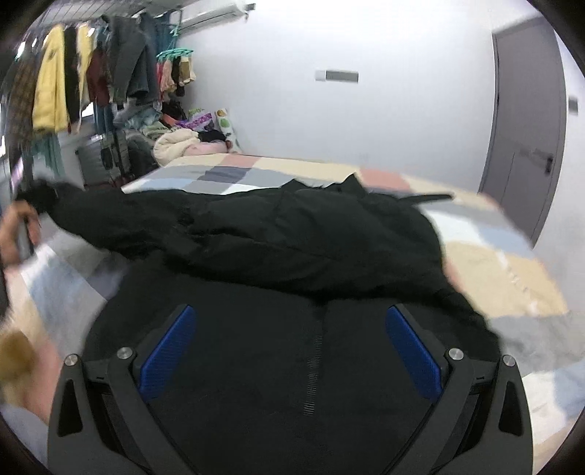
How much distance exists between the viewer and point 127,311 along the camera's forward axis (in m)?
0.21

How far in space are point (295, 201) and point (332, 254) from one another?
99mm

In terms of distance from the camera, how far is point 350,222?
0.964 feet

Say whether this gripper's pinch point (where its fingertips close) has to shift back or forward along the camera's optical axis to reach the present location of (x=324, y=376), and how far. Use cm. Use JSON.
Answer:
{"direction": "forward", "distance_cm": 5.6}

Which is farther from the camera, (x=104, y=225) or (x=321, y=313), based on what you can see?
(x=104, y=225)

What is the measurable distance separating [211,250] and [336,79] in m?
1.74

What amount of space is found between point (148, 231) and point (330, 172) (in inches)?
26.52

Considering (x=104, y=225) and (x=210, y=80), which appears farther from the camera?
(x=210, y=80)

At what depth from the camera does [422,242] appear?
0.998 feet

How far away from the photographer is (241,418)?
142mm

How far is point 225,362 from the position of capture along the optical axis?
7.51 inches

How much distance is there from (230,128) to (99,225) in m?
1.77

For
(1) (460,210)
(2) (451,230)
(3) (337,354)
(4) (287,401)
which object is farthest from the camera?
(1) (460,210)

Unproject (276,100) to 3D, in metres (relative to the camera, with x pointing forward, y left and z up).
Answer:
(1.596, 0.111, 1.176)

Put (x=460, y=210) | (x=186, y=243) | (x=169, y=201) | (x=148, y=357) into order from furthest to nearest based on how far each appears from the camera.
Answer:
(x=460, y=210), (x=169, y=201), (x=186, y=243), (x=148, y=357)

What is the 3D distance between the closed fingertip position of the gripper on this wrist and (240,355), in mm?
116

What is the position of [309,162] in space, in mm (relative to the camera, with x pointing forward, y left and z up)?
(917, -83, 338)

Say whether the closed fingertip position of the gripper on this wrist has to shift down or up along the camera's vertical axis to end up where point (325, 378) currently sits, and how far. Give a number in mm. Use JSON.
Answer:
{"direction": "down", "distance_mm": 94}

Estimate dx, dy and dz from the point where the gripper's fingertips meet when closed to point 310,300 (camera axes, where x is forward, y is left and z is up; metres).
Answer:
(0.146, -0.024, -0.037)

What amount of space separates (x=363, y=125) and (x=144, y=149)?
1831mm

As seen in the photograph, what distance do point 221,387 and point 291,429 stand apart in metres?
0.07

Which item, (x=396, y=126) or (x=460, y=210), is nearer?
(x=460, y=210)

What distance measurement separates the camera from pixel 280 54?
134.8 cm

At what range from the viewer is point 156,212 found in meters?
0.40

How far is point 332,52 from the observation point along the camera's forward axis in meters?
1.25

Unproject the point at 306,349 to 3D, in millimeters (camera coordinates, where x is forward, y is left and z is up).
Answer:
(213, -17, -112)

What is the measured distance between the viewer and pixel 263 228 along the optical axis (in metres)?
0.30
